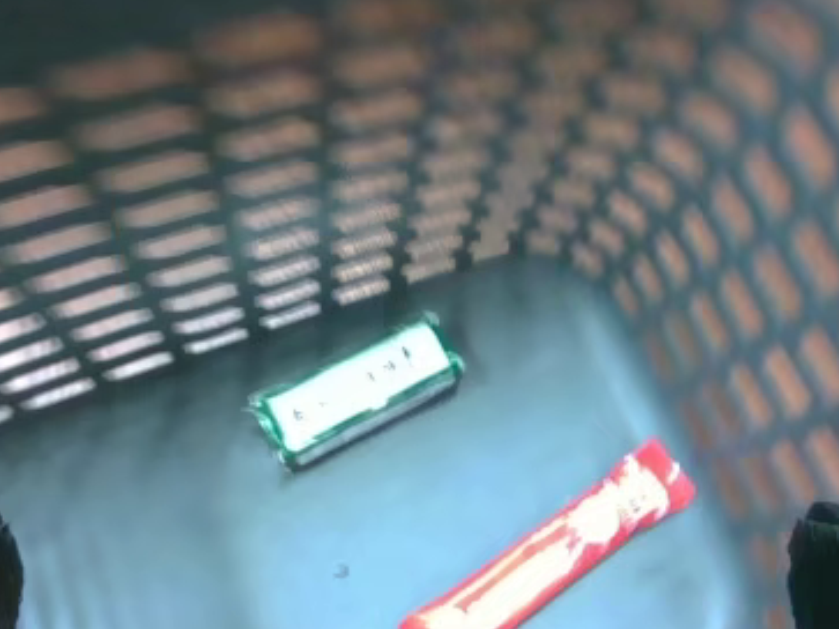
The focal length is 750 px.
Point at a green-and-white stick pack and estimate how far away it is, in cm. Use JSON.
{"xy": [357, 391], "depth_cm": 34.2}
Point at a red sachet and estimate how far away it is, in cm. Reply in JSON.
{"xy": [546, 565], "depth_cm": 33.7}
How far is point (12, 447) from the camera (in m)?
0.342
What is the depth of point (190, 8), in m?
0.163
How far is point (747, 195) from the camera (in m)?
0.273
